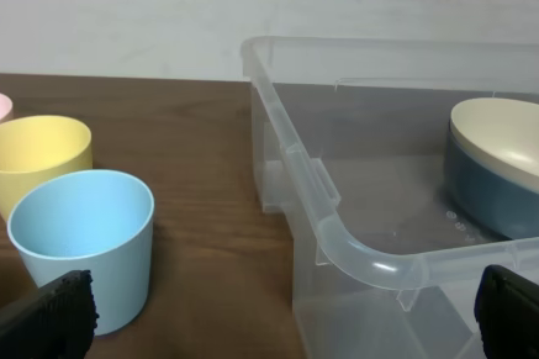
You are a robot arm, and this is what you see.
**Question:** Compared with the left side of the image, does the right side show less or more of the container @ <355, 98>?
**Answer:** more

**Question:** Would cropping away the left half of the photo leave the part of the dark blue bowl @ <519, 214> in it?
**Answer:** yes

